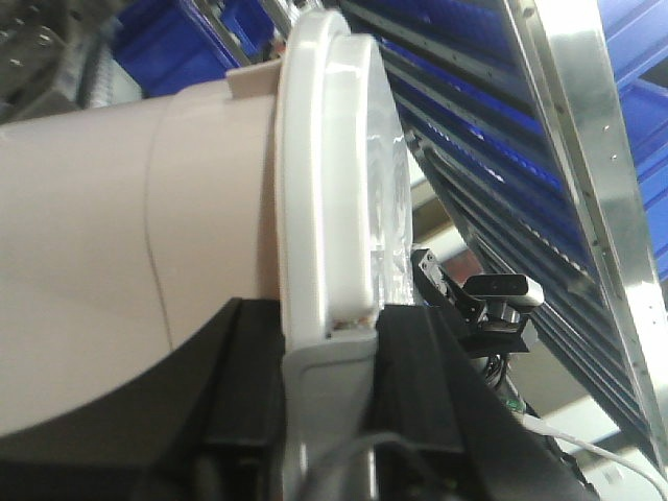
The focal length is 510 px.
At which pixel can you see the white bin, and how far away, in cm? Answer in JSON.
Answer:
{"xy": [94, 239], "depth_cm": 13.2}

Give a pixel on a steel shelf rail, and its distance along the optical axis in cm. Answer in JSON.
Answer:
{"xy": [591, 179], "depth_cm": 71.1}

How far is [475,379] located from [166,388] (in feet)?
0.164

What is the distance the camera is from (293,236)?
99 mm

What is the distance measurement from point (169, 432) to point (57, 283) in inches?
3.43

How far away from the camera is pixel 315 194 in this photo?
10.1 centimetres

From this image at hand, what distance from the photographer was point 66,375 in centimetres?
13.6

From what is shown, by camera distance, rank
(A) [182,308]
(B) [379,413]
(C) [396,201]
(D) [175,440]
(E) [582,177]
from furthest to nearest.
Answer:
1. (E) [582,177]
2. (C) [396,201]
3. (A) [182,308]
4. (B) [379,413]
5. (D) [175,440]

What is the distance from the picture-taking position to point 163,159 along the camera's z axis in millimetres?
130

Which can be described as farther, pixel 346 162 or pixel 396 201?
pixel 396 201

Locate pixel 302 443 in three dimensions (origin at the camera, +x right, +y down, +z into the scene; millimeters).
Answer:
(-4, 41, 98)

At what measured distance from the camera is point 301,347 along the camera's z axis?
9.5 cm

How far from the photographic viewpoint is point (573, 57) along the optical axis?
1.927 ft

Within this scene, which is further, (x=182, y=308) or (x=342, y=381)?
(x=182, y=308)

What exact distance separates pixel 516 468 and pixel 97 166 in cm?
11.7

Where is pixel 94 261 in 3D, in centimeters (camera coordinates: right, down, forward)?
(-5.9, 0.8, 13.3)

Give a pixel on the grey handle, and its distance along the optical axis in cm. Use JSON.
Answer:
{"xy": [324, 375], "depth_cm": 9.6}

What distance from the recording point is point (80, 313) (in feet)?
0.445

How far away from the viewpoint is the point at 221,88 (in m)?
0.138

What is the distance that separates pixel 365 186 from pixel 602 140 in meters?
0.679
